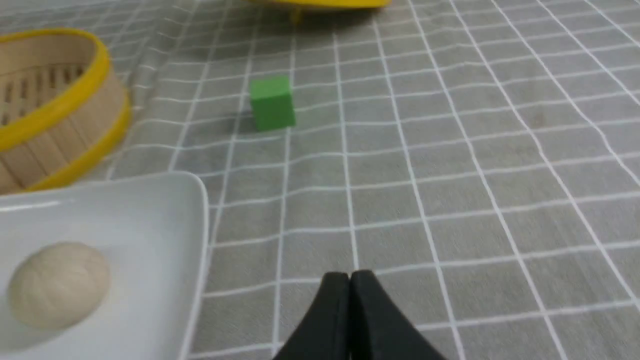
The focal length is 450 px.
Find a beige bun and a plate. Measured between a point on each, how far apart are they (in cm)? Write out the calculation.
Beige bun: pixel (59, 284), depth ≈ 24.8 cm
Plate: pixel (149, 214), depth ≈ 32.5 cm
Offset in the image plane ≈ 3.8 cm
Depth offset = 32.5 - 24.8 = 7.7 cm
Straight-line distance = √(offset in the image plane² + depth offset²) = √(3.8² + 7.7²) = 8.6 cm
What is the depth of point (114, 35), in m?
0.614
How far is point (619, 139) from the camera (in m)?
0.342
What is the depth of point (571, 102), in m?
0.384
